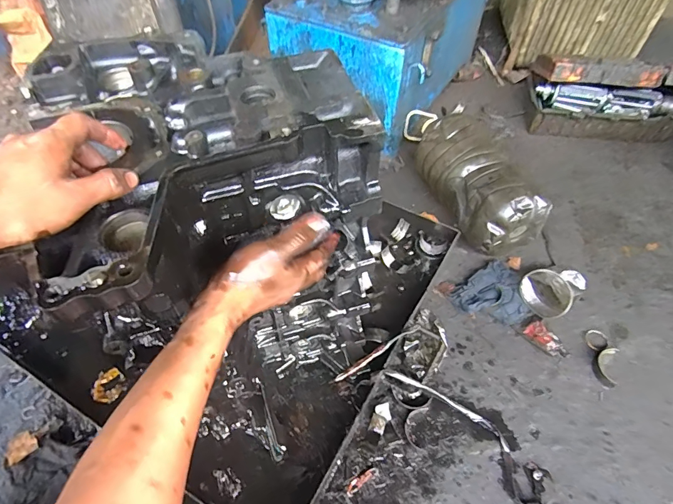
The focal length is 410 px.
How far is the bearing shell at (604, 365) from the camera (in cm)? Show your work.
Endpoints: (612, 347), (609, 386)
Actual size ≈ 7.1 cm
Size in the image = sqrt((612 - 609)^2 + (386 - 347)^2) = 39 px
Depth = focal length * actual size / size in the image = 410 * 7.1 / 39 = 74.6 cm
